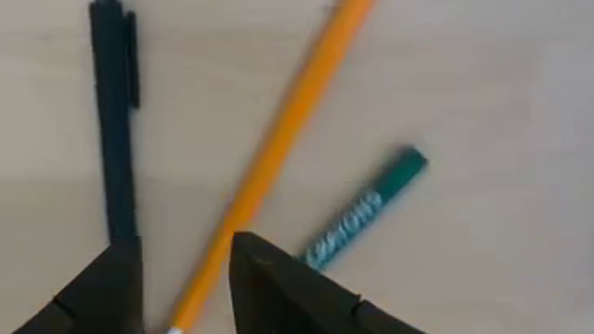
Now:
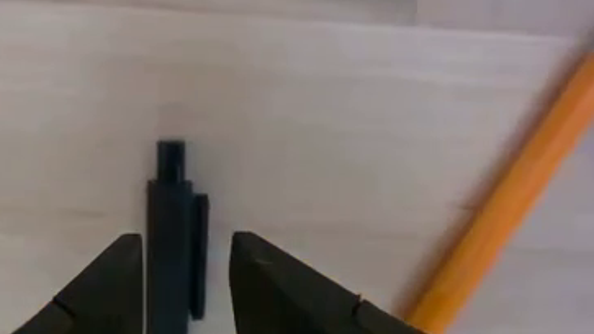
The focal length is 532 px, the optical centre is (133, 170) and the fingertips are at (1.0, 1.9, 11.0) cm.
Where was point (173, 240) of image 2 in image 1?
[111, 47]
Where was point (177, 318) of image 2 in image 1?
[120, 113]
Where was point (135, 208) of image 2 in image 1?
[83, 26]
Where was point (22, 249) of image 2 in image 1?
[8, 66]
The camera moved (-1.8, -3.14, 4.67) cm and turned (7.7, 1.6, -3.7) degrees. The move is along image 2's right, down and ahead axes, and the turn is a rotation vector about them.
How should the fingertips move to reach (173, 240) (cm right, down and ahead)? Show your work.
In image 1: (111, 47)
Lens distortion: small
Corrected for the turn = (111, 47) rotated by (-7.7, -1.6, 3.7) degrees = (102, 119)
Shift in y = 119 − 240 = -121 px
Pixels from centre = 119 − 170 = -51 px
Depth = (focal length × move down − pixels from centre × move ahead) / shift = (532 × (-3.14) − (-51) × 4.67) / (-121) = (-1670.48 − (-238.17)) / (-121) = -1432.31 / (-121) = 11.8 cm
Right of the camera = (x − centre x) × depth / focal length = (173 − 133) × 11.8 / 532 = 0.9 cm
Down from the camera = (y − centre y) × depth / focal length = (240 − 170) × 11.8 / 532 = 1.6 cm
Offset = (right, down, depth) − fingertips = (0.9, 1.6, 11.8) − (1.0, 1.9, 11.0) = (-0.1, -0.3, 0.8) cm
Between the fingers? maybe
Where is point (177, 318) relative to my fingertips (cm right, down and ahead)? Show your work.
In image 1: (120, 113)
Lens distortion: small
Corrected for the turn = (120, 113) rotated by (-7.7, -1.6, 3.7) degrees = (107, 183)
Shift in y = 183 − 318 = -135 px
Pixels from centre = 183 − 170 = 13 px
Depth = (focal length × move down − pixels from centre × move ahead) / shift = (532 × (-3.14) − 13 × 4.67) / (-135) = (-1670.48 − 60.71) / (-135) = -1731.19 / (-135) = 12.8 cm
Right of the camera = (x − centre x) × depth / focal length = (177 − 133) × 12.8 / 532 = 1.1 cm
Down from the camera = (y − centre y) × depth / focal length = (318 − 170) × 12.8 / 532 = 3.6 cm
Offset = (right, down, depth) − fingertips = (1.1, 3.6, 12.8) − (1.0, 1.9, 11.0) = (0.1, 1.7, 1.8) cm
Between the fingers? no
